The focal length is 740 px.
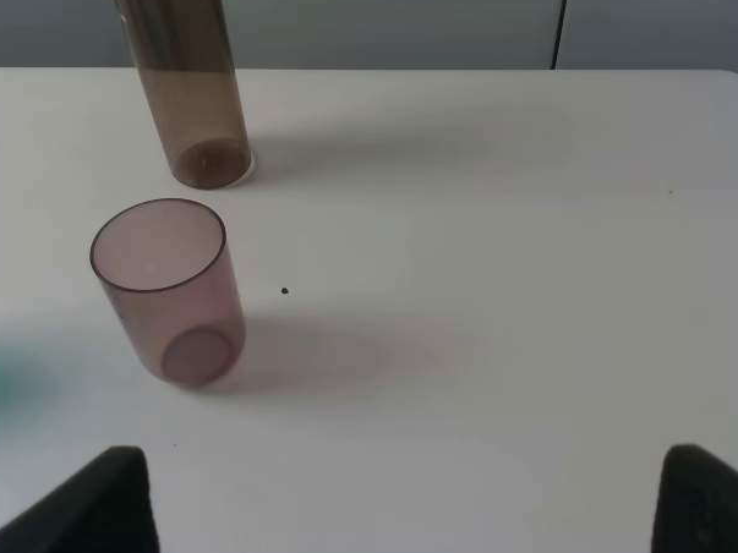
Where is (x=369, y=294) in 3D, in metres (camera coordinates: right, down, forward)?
(0.000, 0.012, 0.484)

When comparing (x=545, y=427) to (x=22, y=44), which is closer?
(x=545, y=427)

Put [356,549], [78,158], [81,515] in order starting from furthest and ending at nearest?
[78,158], [356,549], [81,515]

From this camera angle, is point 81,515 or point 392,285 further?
point 392,285

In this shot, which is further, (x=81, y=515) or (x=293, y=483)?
(x=293, y=483)

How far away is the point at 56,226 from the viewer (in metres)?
0.536

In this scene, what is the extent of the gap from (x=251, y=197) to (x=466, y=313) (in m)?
0.190

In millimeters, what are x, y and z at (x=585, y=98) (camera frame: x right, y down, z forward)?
(185, -152, 639)

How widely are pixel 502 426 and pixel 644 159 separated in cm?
27.8

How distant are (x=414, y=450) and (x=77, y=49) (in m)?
0.608

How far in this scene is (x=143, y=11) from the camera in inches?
18.09

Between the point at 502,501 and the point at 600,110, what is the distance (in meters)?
0.373

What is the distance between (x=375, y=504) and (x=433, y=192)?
25.4 centimetres

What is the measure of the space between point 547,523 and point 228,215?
1.000 ft

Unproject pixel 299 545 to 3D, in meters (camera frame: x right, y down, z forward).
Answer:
(-0.034, 0.132, 0.370)

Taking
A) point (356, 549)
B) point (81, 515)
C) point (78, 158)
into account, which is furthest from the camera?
point (78, 158)

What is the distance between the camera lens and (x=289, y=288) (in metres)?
0.489

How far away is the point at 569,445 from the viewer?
0.404m

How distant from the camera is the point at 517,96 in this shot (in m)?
0.644

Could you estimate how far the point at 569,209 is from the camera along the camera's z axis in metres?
0.539

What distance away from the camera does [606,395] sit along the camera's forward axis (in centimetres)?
42.6

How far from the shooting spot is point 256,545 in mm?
370

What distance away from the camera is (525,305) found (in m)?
0.475
